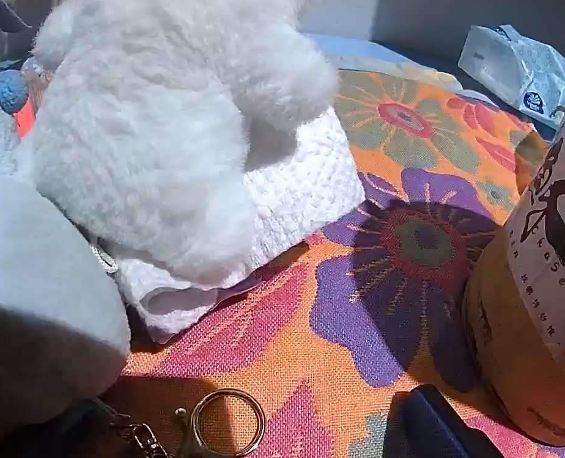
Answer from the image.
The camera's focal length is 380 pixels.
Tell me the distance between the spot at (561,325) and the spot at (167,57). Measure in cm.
11.6
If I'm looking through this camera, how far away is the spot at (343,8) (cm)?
35.4
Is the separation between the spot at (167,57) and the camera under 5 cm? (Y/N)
N
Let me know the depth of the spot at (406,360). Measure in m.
0.117
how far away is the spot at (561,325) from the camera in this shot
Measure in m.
0.081
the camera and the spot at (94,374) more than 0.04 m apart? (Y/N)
Y
